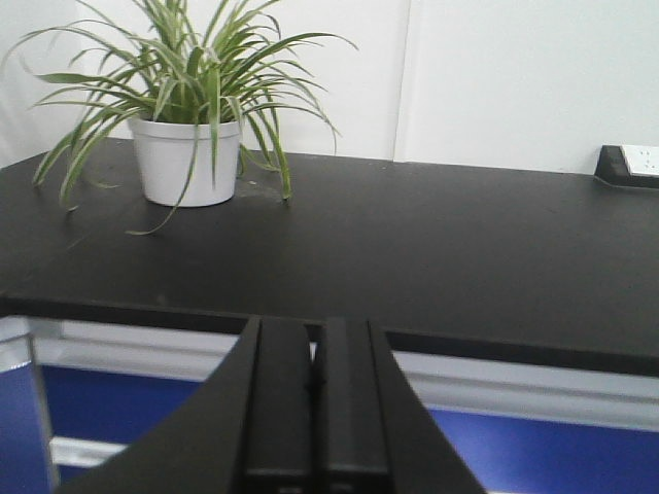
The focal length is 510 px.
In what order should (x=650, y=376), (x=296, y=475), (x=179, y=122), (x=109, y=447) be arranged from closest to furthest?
(x=296, y=475)
(x=650, y=376)
(x=109, y=447)
(x=179, y=122)

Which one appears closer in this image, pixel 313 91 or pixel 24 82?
pixel 24 82

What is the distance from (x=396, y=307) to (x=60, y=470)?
0.427 meters

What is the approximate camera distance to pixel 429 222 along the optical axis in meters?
0.762

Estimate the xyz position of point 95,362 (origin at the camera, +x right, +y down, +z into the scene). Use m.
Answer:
(-0.233, 0.146, 0.535)

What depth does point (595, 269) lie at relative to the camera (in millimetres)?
634

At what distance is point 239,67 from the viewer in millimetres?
739

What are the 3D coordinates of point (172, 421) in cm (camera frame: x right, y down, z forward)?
(-2.2, 3.0, 7.8)

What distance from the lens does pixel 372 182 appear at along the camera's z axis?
0.945 meters

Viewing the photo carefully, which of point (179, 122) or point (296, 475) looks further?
point (179, 122)

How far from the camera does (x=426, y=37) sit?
1057 mm

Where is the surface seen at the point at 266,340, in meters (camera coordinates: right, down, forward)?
(-0.011, 0.025, 0.110)

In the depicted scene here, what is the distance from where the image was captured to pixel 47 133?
934mm

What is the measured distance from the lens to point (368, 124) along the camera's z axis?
43.91 inches

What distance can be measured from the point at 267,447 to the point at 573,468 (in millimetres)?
591

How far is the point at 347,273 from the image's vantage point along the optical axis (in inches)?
23.21

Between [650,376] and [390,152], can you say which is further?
[390,152]

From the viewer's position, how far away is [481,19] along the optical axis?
1041 mm

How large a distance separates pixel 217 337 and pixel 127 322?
9.3 centimetres

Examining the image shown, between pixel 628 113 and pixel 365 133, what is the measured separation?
558 mm

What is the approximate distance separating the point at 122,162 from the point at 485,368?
0.775m

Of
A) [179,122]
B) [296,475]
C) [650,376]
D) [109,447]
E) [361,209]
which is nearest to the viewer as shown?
[296,475]

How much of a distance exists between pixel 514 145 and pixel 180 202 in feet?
2.457
